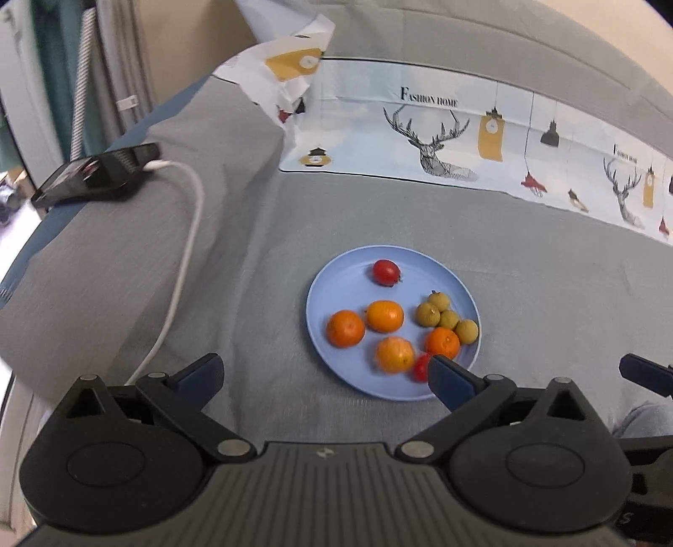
pixel (478,314) camera range - 32.1 centimetres
pixel (72,190) range from camera - 20.6 centimetres
pixel (179,319) camera depth - 23.0 centimetres
nearer item, pixel (331,122) vs pixel (129,338) - pixel (129,338)
distance to pixel (301,41) minus distance to pixel (398,418) - 16.0 centimetres
estimated 3D distance, pixel (72,190) to pixel (129,338) - 16.4 centimetres
